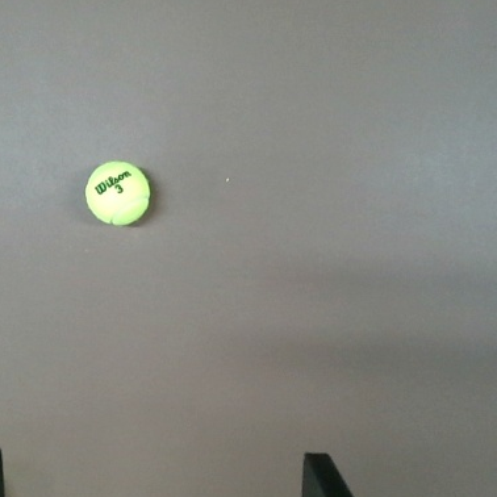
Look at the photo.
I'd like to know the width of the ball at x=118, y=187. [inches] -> 2.6 in
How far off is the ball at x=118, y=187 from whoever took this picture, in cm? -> 53.1 cm
